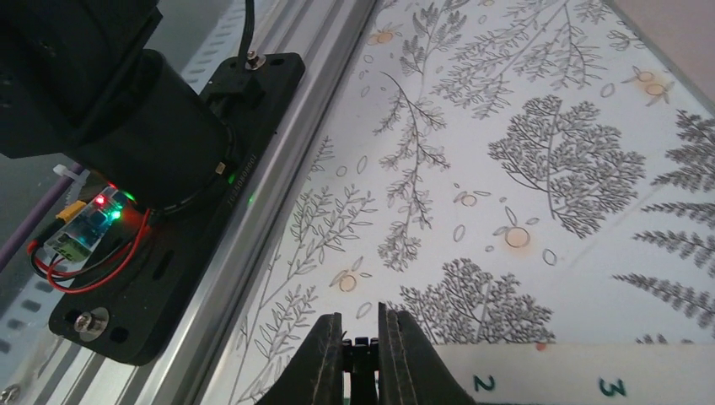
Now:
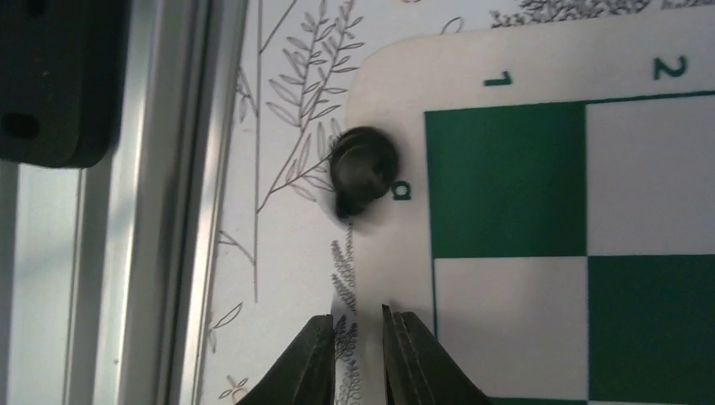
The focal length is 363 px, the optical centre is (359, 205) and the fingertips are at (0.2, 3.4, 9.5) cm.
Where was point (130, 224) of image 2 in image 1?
out of view
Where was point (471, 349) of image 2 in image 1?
out of view
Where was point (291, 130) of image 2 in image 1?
[263, 359]
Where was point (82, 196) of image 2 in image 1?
[128, 384]
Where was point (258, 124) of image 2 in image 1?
[245, 352]
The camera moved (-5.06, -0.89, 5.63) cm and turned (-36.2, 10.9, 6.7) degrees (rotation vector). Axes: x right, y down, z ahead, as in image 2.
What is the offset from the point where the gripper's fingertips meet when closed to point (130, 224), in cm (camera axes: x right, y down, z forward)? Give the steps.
Same point in image 1: out of view, so can't triangulate
Depth by eye ≈ 10.4 cm
Right of the camera = (x - centre x) × depth / focal length = (130 - 359) × 10.4 / 363 = -6.6 cm
Down from the camera = (y - centre y) × depth / focal length = (224 - 205) × 10.4 / 363 = 0.5 cm
From the fingertips = (right, down, depth) - fingertips = (-6.6, 0.5, 10.4) - (0.2, 3.4, 9.5) = (-6.8, -2.9, 0.9) cm
Would closing now pinch that exact spot? no
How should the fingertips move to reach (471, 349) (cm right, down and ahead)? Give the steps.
Same point in image 1: out of view, so can't triangulate
Depth by eye ≈ 9.4 cm
Right of the camera = (x - centre x) × depth / focal length = (471 - 359) × 9.4 / 363 = 2.9 cm
Down from the camera = (y - centre y) × depth / focal length = (349 - 205) × 9.4 / 363 = 3.7 cm
From the fingertips = (right, down, depth) - fingertips = (2.9, 3.7, 9.4) - (0.2, 3.4, 9.5) = (2.7, 0.3, -0.1) cm
Would closing now pinch that exact spot? maybe
